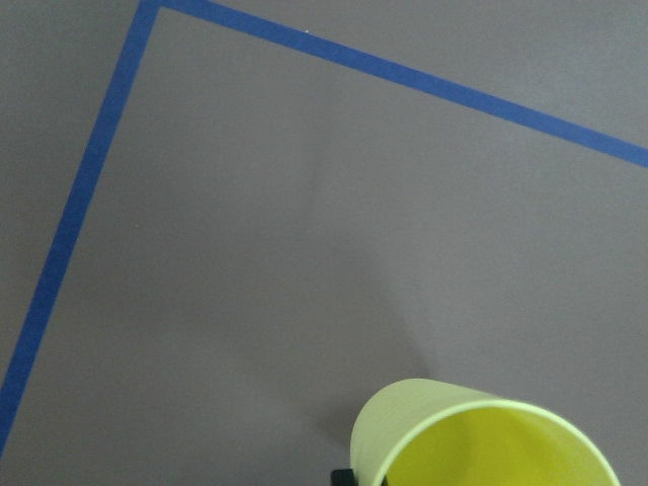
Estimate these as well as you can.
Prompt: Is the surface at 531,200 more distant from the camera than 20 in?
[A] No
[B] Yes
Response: [A] No

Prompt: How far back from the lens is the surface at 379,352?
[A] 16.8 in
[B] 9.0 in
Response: [B] 9.0 in

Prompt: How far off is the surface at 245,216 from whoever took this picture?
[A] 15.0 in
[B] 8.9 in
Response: [B] 8.9 in

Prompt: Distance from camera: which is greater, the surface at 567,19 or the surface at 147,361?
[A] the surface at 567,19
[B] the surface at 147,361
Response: [A] the surface at 567,19

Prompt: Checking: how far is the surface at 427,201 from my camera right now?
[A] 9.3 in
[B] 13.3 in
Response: [A] 9.3 in

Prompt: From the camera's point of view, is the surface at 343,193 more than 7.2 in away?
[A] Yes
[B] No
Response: [A] Yes

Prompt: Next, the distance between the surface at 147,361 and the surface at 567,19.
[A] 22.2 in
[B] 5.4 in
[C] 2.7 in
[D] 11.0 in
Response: [D] 11.0 in

